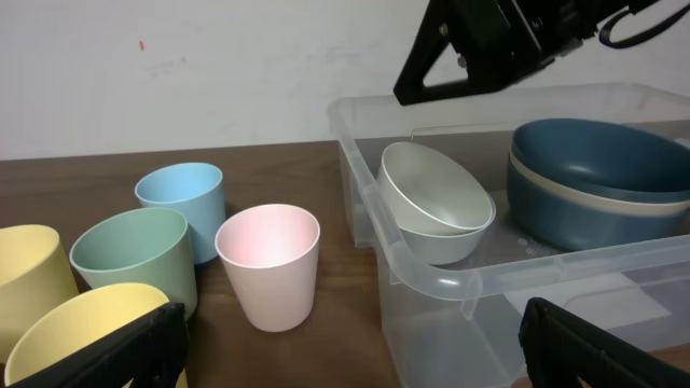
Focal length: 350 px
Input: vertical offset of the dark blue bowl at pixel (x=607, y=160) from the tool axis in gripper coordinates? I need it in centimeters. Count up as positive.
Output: -6.1
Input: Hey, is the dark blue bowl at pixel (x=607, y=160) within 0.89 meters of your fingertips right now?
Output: yes
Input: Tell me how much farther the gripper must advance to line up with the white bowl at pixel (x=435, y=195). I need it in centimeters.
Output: 26.6
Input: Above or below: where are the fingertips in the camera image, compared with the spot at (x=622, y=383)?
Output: above
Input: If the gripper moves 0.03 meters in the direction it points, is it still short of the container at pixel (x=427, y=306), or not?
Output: yes
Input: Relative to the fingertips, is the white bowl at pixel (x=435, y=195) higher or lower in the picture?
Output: higher
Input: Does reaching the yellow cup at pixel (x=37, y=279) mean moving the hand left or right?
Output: left
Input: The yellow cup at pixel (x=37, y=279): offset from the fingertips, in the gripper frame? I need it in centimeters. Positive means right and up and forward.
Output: (-21.0, -8.3, 11.4)
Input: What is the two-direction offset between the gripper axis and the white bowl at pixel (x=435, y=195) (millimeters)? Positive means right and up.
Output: (94, -94)
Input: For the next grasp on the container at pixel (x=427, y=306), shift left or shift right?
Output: right
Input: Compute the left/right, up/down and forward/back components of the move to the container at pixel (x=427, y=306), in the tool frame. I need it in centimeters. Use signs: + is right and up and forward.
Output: (3.8, -4.7, 5.3)
